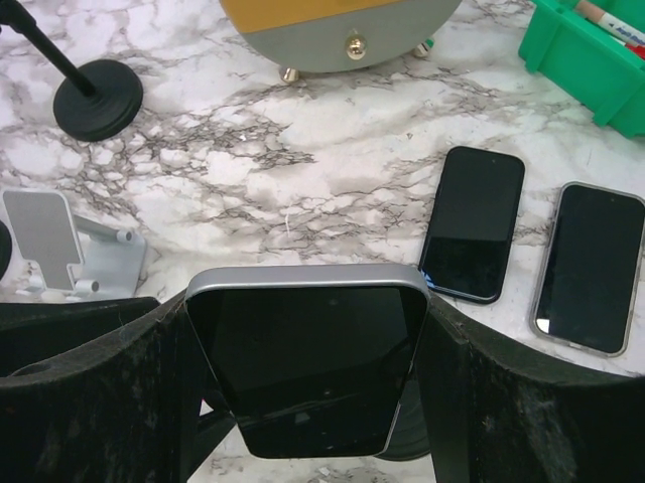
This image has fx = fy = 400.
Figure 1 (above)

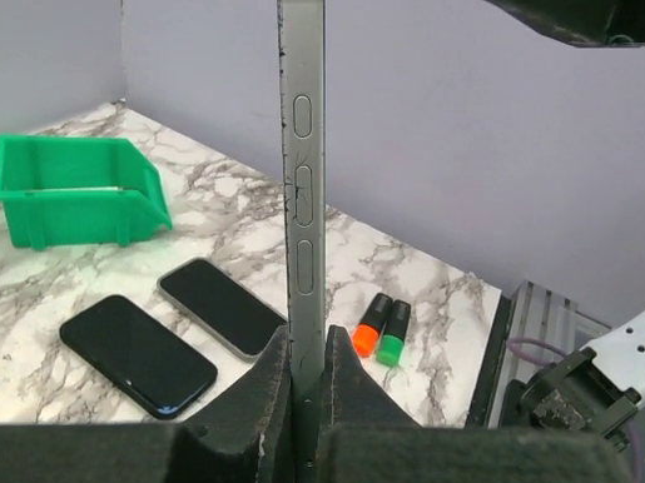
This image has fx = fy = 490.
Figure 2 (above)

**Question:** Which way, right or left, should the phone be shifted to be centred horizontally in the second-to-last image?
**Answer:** Left.

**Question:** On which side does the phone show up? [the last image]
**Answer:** Left.

